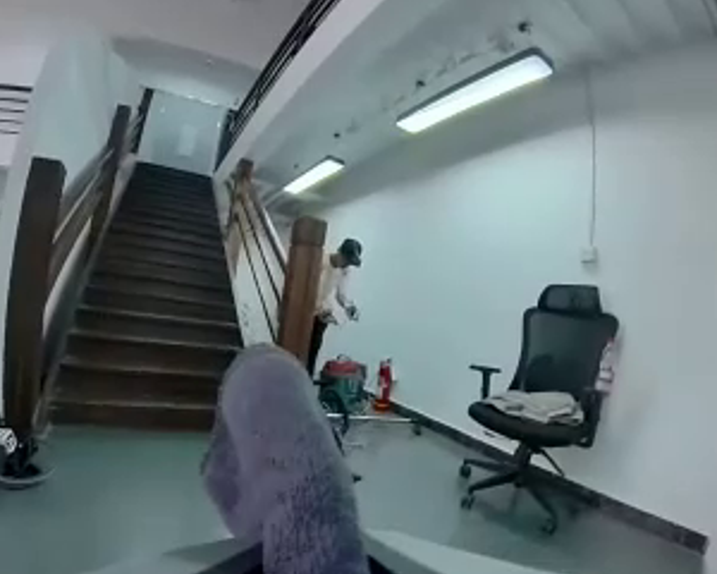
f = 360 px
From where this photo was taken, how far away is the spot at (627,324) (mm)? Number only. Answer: 1655
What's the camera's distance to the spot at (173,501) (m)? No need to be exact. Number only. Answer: 1.05
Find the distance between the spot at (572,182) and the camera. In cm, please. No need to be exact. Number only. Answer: 206
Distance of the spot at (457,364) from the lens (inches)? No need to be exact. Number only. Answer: 100
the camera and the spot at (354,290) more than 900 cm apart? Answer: No
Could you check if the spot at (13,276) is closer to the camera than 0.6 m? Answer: No
